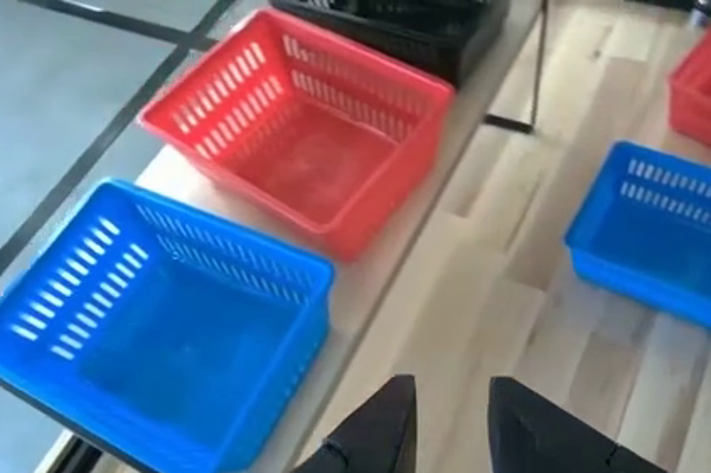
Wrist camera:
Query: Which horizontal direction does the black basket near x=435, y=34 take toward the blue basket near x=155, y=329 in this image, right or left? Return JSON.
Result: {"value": "left"}
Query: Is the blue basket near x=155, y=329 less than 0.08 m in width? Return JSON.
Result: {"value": false}
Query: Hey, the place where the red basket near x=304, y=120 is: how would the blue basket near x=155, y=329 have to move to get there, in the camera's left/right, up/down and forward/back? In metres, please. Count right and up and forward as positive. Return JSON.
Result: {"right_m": 0.076, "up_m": 0.141, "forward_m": 0.056}
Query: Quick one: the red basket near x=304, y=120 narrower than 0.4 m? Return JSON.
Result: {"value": true}
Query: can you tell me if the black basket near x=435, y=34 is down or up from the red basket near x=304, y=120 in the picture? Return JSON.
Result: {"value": "up"}
